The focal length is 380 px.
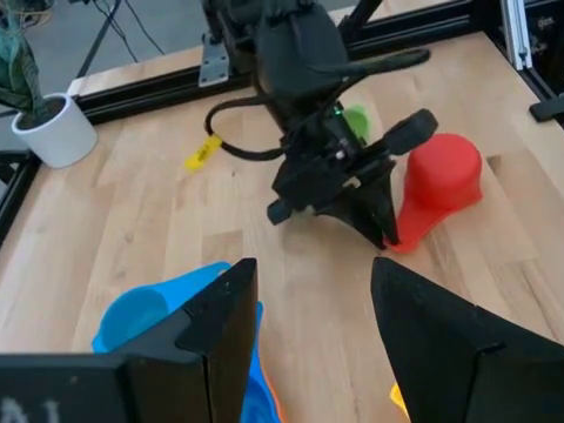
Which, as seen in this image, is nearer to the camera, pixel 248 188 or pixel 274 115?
pixel 274 115

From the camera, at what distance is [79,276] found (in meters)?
0.455

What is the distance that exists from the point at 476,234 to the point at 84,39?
3.788 m

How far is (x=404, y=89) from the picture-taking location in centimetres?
53.3

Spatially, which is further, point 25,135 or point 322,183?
point 25,135

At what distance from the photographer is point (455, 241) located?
37.1cm

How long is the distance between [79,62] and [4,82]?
296.7 centimetres

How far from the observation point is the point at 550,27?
582mm

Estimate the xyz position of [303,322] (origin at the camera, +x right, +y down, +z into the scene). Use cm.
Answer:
(2.0, 10.4, 35.6)

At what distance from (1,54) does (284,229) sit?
0.450m

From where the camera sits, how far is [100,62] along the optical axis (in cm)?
290.7

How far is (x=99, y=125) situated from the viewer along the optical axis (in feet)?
2.168

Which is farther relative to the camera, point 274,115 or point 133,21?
point 133,21

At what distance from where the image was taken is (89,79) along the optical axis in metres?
0.768

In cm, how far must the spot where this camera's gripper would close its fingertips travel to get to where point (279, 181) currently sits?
21.3

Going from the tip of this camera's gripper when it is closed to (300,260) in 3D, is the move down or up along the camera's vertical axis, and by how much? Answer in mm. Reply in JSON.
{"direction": "down", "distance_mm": 31}

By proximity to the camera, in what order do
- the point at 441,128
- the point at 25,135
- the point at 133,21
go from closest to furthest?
the point at 441,128, the point at 25,135, the point at 133,21

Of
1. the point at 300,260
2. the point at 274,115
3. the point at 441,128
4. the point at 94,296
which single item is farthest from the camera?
the point at 441,128

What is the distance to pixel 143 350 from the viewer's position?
0.191 ft

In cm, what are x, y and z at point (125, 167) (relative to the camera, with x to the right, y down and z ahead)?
(-23.5, -6.6, 57.0)

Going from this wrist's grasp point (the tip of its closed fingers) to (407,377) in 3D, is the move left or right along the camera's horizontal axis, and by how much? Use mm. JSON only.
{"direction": "right", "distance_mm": 18}

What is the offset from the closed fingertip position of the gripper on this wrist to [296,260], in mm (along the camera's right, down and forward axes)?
(6, 31, 291)

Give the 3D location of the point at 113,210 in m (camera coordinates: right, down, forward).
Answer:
(-0.229, -0.001, 0.515)

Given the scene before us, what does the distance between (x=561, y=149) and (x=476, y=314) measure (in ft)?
1.437

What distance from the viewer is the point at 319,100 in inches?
11.45

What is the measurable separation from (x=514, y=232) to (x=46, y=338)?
1.630ft

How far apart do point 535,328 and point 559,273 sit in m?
0.060
